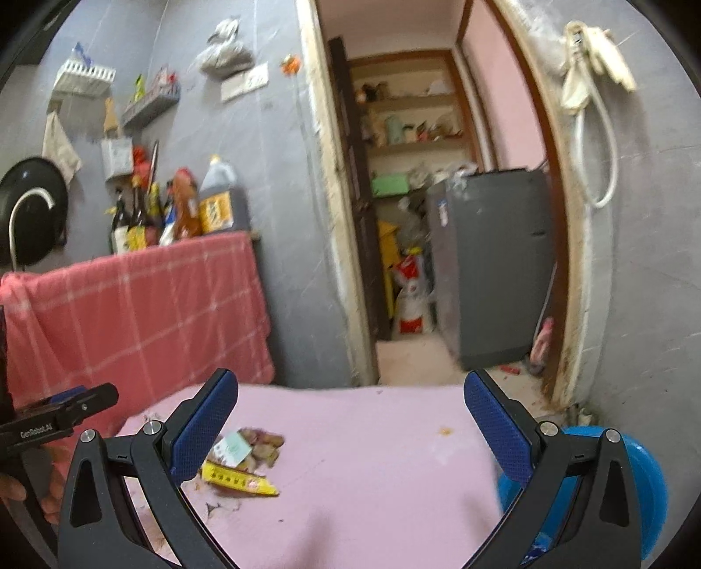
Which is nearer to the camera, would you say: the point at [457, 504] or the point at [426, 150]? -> the point at [457, 504]
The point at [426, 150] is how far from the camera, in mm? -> approximately 1730 millimetres
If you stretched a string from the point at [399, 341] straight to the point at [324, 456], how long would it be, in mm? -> approximately 1397 millimetres
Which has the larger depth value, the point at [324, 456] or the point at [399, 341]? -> the point at [399, 341]
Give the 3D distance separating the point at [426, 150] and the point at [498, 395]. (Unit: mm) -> approximately 2041 millimetres
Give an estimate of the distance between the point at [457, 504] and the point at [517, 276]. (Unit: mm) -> approximately 1052 millimetres
